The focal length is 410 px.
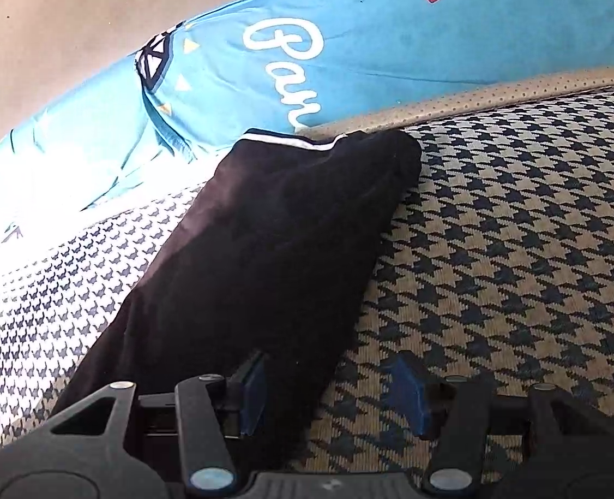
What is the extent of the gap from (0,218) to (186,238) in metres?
0.477

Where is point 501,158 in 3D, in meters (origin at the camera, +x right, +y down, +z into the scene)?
(0.155, -0.074, 0.295)

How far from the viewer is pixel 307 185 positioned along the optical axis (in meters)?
0.305

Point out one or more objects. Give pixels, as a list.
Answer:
- beige dotted band (517, 95)

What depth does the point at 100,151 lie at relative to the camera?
47.6cm

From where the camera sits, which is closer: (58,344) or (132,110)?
(58,344)

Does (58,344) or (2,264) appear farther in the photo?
(2,264)

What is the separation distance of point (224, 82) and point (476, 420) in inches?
17.10

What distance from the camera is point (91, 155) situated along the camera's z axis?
1.573 feet

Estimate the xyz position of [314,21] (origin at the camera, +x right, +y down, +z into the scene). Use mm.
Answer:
(5, -241, 383)

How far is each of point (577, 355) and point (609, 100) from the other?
0.302 meters

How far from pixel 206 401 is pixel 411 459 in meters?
0.128

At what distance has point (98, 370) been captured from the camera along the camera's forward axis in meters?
0.257

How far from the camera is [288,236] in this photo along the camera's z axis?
279 mm

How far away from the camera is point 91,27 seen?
2.940 feet

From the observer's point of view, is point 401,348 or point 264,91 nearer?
point 401,348

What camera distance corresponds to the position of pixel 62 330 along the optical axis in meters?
0.346

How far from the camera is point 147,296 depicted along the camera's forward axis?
0.968 feet
